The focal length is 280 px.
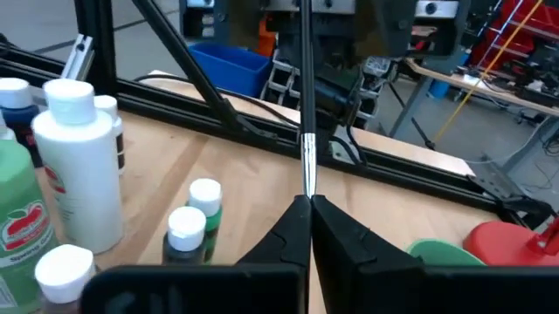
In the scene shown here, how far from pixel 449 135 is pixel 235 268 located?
3.29 m

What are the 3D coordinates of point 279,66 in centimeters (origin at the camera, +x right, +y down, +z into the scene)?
(-0.5, -63.6, 195.5)

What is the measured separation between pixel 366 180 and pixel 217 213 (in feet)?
1.02

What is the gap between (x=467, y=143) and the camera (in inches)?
109.89

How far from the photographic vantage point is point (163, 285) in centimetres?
3.5

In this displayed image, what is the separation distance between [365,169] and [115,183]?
37.1cm

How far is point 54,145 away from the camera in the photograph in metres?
0.19

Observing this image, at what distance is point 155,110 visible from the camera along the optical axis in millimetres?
455

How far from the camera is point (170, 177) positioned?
37.1 centimetres

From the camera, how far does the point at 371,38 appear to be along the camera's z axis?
15.5 cm

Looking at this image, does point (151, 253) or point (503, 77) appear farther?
point (503, 77)

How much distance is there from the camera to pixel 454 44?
167 mm

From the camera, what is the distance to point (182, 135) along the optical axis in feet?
1.47

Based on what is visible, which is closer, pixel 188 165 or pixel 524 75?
pixel 188 165

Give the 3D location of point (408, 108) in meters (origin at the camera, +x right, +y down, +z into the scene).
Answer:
(1.028, -0.405, 2.278)

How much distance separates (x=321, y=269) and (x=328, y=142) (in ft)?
1.29

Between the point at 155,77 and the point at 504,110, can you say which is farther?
the point at 504,110

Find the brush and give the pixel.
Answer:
[306, 105]
